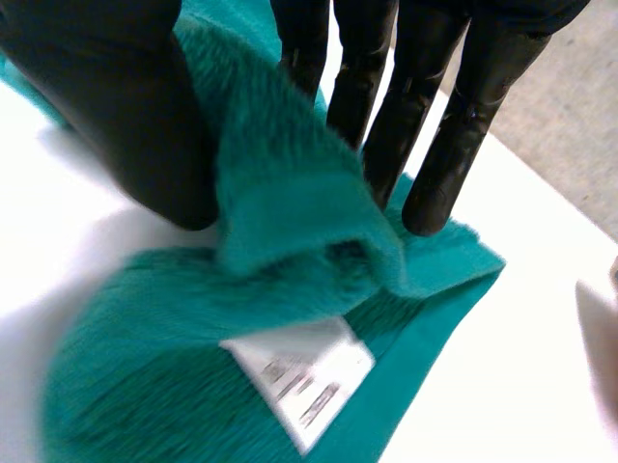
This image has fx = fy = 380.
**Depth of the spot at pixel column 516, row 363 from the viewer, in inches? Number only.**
7.8

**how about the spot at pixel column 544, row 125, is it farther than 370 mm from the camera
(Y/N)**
Y.

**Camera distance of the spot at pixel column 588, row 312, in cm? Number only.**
28.8

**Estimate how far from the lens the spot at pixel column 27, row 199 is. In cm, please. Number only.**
12.1

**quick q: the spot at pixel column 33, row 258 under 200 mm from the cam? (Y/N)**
Y.

